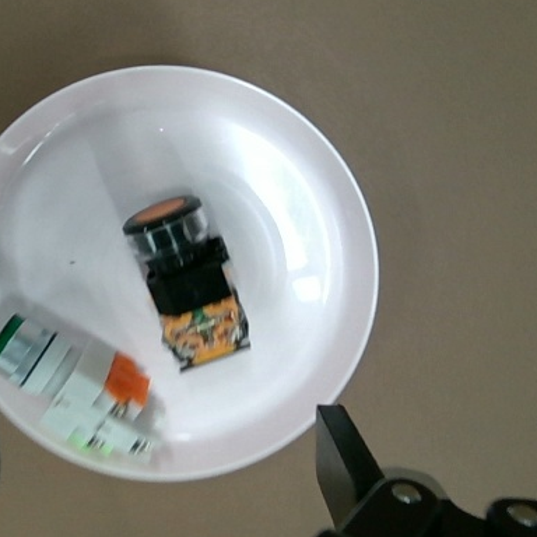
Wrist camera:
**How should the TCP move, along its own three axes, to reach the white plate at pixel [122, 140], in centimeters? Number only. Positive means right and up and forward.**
[-1.8, +8.5, +8.0]

